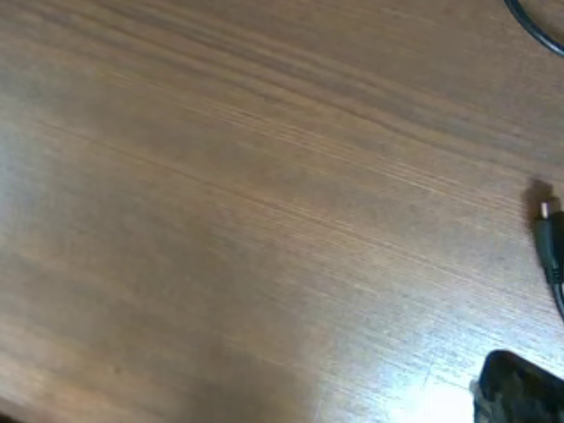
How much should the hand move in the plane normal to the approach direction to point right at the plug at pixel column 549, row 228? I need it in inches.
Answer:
8.1 in right; 3.9 in down.
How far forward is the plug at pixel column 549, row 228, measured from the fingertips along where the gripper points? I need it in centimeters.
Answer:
22.5 cm.
